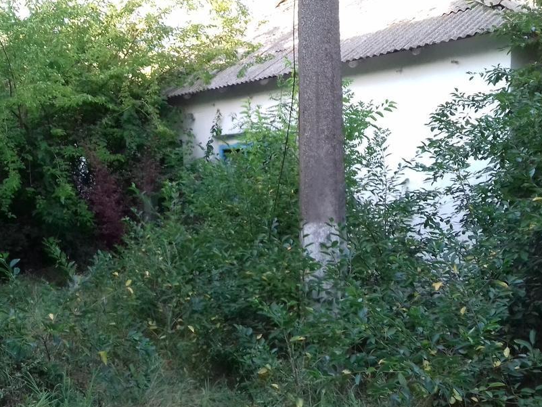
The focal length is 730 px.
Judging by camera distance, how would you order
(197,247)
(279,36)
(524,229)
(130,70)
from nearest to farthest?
1. (524,229)
2. (197,247)
3. (130,70)
4. (279,36)

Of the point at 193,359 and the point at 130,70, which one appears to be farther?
the point at 130,70

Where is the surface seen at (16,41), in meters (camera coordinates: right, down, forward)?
(-3.02, -1.92, 8.52)

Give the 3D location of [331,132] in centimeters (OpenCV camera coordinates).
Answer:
(45, -53, 543)

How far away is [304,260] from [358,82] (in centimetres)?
528

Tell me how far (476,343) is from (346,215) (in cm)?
177

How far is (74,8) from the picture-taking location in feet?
29.9

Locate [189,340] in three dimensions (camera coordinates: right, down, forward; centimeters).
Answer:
(-60, 101, 536)

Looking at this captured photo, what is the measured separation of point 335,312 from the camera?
4.72 metres

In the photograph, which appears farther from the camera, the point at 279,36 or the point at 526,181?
the point at 279,36

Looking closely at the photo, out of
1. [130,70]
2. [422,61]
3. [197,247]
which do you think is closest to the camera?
[197,247]

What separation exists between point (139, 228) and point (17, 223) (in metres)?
4.00

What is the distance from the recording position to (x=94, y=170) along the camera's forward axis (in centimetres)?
989

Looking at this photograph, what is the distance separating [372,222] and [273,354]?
1508 mm

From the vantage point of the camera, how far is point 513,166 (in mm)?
5439

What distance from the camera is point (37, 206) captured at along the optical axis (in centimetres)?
943

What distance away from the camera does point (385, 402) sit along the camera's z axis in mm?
4242

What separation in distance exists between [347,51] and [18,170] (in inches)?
182

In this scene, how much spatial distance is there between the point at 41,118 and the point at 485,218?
6.30 metres

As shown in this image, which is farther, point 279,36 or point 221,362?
point 279,36

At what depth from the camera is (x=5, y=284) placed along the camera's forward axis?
336 inches

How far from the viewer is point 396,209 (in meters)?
5.79

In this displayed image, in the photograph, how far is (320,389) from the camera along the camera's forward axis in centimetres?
435
